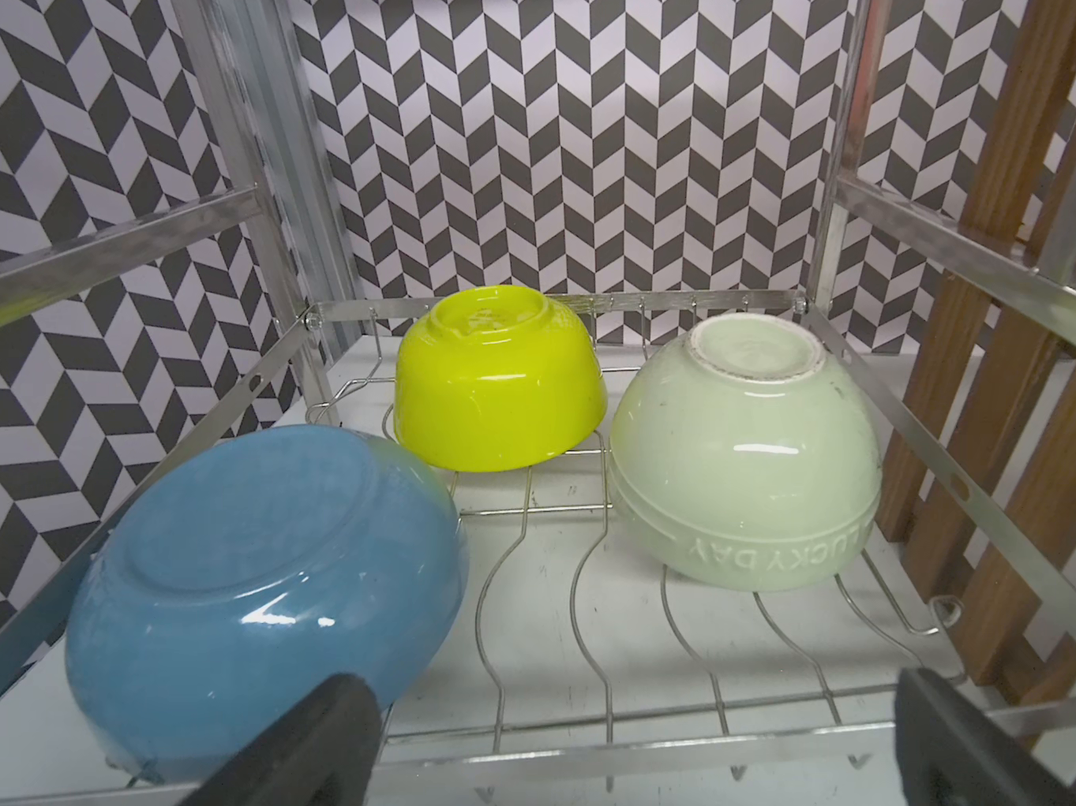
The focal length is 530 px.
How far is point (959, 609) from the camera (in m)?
0.233
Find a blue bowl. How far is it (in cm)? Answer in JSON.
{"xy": [279, 570], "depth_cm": 15.8}
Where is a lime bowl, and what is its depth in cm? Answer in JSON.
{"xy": [500, 399], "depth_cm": 25.5}
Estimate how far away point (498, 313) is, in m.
0.289
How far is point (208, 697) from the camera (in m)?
0.143
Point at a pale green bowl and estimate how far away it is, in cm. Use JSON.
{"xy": [743, 442], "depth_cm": 19.2}
